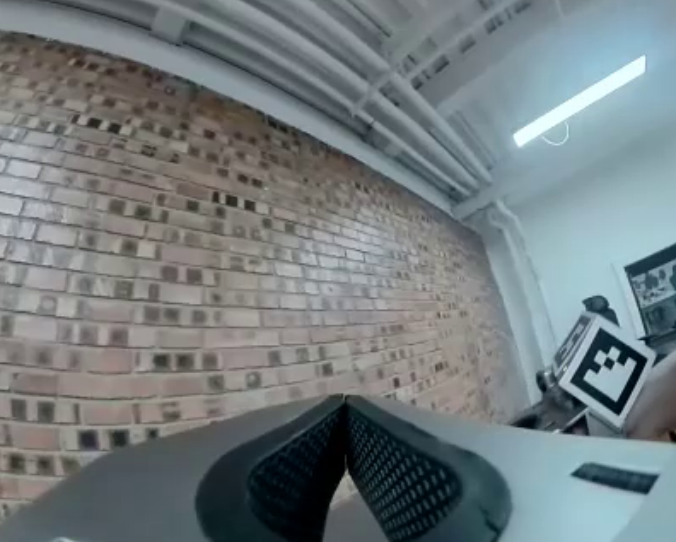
**Can you tell if the spot at pixel 569,259 is more than 0.9m away from the camera?
[1] Yes
[2] No**
[1] Yes

**Give me the depth of the spot at pixel 391,312.
[1] 1.26m
[2] 5.24m
[3] 3.25m
[4] 2.02m**
[1] 1.26m

**Order the spot at pixel 371,166 and the spot at pixel 492,298 by distance to the camera: which is closest?
[1] the spot at pixel 371,166
[2] the spot at pixel 492,298**
[1] the spot at pixel 371,166

